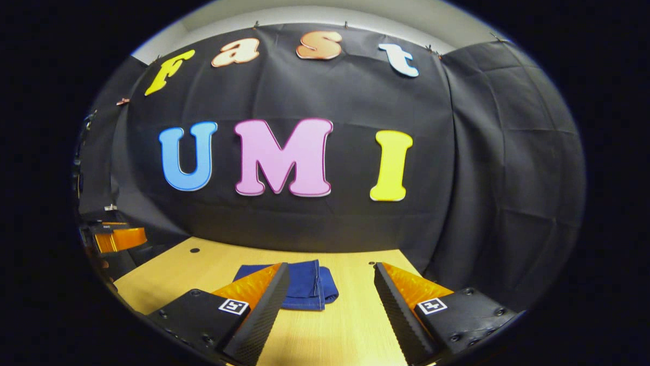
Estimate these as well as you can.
At what distance from the camera does the jeans near (x=307, y=285) appear? Write numbers in words.
Answer:
Four hundred forty-five millimetres.
Work out how far the surface at (x=370, y=273) is from the camera's viewpoint. Write numbers in words.
Answer:
Five hundred fifty-five millimetres.
Give me the range from the camera to the surface at (x=325, y=249). Write numbers in words.
Answer:
Seven hundred eleven millimetres.
